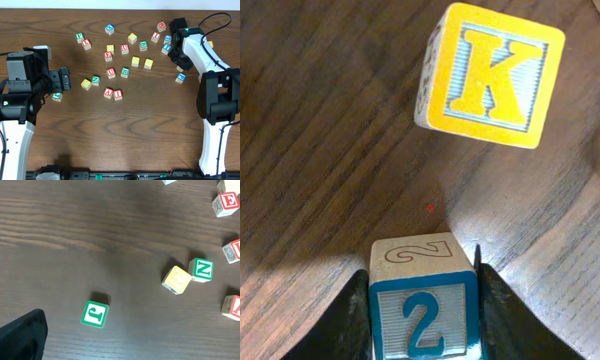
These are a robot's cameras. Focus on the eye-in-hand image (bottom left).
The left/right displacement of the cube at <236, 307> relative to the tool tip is 5.2 inches right.
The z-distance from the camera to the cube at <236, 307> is 12.0 inches.
